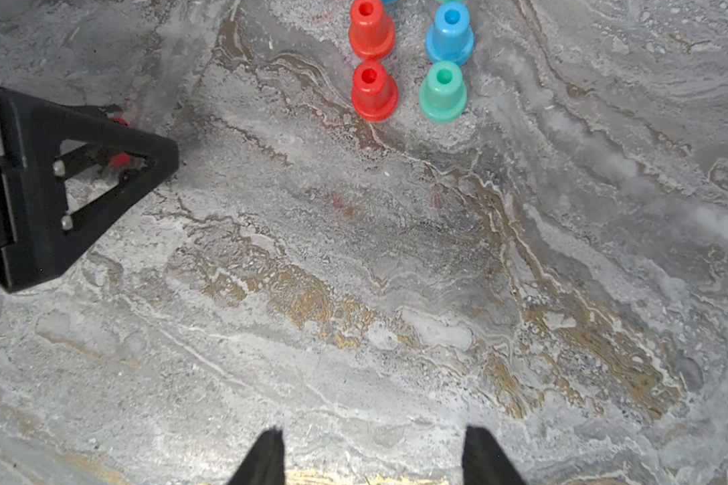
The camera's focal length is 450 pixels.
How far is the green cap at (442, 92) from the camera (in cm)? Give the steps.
True span ≈ 3.1 cm
Edges: (442, 61), (442, 122)
Apparent span = 122 - 61 = 61 px
Distance from the camera = focal length · true span / apparent span = 450 · 3.1 / 61 = 22.9 cm
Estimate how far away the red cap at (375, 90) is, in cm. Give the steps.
True span ≈ 3.2 cm
Edges: (375, 61), (375, 121)
Apparent span = 121 - 61 = 60 px
Distance from the camera = focal length · true span / apparent span = 450 · 3.2 / 60 = 24.0 cm
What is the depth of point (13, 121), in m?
0.17
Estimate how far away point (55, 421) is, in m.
0.26
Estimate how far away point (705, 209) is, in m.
0.23
